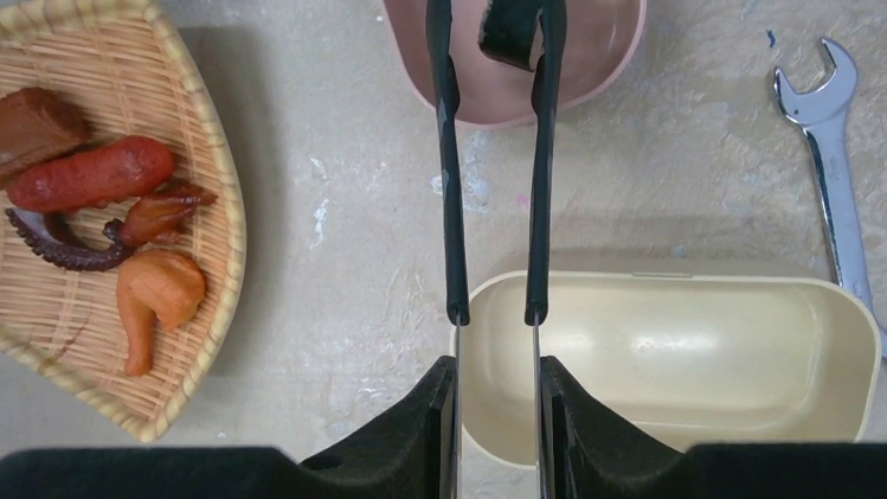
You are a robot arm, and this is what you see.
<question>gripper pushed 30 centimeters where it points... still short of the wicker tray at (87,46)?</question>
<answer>No.</answer>
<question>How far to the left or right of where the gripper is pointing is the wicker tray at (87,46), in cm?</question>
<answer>Around 19.8 centimeters left.</answer>
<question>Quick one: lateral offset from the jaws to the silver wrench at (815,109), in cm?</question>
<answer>That's 14.2 centimeters right.</answer>
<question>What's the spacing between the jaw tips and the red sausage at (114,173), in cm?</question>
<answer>About 22.8 centimeters from the red sausage at (114,173).</answer>
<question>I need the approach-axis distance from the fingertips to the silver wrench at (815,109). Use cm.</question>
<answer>Approximately 13.3 centimeters.</answer>
